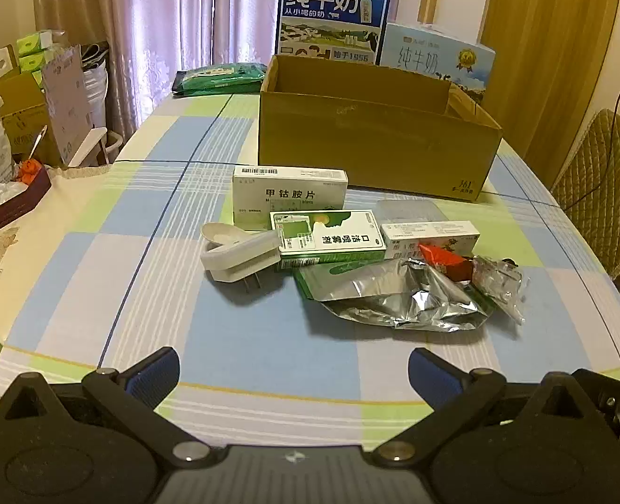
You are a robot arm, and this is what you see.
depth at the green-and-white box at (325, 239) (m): 0.35
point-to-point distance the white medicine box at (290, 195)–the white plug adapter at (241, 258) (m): 0.11
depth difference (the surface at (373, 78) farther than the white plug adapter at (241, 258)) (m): 0.28
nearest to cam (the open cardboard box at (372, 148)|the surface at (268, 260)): surface at (268, 260)
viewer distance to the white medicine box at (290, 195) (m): 0.37
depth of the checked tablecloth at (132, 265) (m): 0.34
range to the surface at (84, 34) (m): 1.27
